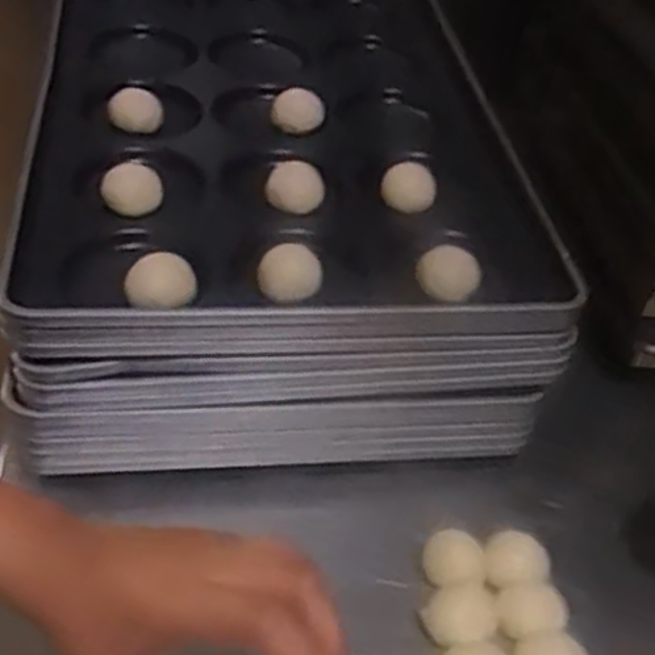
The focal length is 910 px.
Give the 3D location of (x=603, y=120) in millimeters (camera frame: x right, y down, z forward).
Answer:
(255, -192, 831)

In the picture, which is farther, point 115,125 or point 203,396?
point 115,125

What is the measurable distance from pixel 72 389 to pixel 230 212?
204 mm

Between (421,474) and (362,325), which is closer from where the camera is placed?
(362,325)

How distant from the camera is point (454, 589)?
62.4 centimetres

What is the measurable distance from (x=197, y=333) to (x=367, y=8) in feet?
1.889

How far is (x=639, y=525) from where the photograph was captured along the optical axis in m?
0.685

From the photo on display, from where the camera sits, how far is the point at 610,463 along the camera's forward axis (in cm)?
88.9

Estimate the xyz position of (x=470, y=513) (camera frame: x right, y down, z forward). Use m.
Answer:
(0.109, 0.142, 0.693)

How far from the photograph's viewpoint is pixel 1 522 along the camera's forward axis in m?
0.406

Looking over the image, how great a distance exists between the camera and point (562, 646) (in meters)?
0.590

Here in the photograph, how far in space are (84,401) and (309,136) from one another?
0.335 metres

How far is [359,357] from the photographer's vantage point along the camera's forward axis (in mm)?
631

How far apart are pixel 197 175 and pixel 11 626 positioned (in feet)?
1.243

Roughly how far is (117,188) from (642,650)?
50.7cm

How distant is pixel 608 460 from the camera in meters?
0.889

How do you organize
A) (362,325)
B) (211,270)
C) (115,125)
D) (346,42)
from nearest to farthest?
(362,325), (211,270), (115,125), (346,42)

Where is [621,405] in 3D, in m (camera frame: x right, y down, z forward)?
(0.280, 0.075, 0.859)

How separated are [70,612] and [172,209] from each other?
40.4cm

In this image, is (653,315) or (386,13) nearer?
(653,315)

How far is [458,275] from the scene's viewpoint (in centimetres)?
67.9

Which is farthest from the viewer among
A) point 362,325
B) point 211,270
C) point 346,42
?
point 346,42

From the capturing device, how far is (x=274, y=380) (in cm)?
63.4
